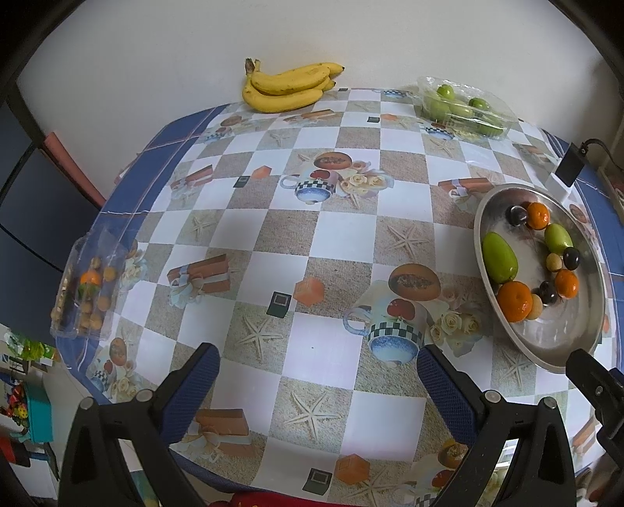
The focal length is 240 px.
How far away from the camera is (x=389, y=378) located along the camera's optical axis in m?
0.188

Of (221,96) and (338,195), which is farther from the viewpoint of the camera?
(221,96)

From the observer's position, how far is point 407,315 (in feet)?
0.681

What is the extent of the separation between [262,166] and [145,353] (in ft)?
1.024

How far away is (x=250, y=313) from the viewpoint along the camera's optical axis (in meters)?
0.234

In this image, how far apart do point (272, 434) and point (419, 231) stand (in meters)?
0.255

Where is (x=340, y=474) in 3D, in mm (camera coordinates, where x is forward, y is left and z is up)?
(155, -21, -175)

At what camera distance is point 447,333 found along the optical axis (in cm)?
19.4

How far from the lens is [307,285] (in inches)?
9.35

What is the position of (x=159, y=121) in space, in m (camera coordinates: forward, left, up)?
(0.539, 0.513, 0.499)

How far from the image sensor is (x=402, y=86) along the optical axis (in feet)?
1.266

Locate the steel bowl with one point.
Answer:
(577, 324)

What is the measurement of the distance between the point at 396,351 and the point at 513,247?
19.3 cm

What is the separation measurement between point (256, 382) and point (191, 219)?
0.245 m

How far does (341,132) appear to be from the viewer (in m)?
0.336

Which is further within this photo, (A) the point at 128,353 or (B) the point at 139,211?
(B) the point at 139,211

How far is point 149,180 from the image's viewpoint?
397mm

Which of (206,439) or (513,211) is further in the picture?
(513,211)
